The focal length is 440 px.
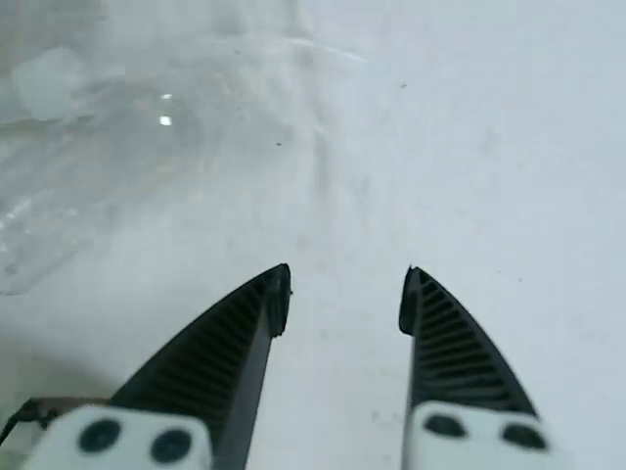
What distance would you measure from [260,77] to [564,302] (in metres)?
0.180

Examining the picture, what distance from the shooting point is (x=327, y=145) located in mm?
187

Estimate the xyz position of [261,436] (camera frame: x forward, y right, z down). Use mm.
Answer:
(235, -32, 107)

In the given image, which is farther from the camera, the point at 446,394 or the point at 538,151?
the point at 538,151

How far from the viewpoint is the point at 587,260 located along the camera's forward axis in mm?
214

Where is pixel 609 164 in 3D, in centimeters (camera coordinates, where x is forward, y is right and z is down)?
(19.9, 13.0, -3.2)

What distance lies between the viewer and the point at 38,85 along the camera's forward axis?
17.1 cm

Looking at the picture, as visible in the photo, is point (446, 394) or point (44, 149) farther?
point (44, 149)

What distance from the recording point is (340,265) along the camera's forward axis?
0.205m

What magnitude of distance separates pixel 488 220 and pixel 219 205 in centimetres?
12.2

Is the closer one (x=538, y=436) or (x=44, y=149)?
(x=538, y=436)

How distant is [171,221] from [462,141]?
0.131 meters

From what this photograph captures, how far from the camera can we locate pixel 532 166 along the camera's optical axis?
0.645ft

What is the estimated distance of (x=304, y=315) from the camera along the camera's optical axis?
0.213 m

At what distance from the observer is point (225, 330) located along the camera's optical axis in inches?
4.24

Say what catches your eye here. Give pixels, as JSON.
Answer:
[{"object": "clear bottles", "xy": [88, 147]}]

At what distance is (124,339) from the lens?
210 mm

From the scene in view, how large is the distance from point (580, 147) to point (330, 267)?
0.405 feet
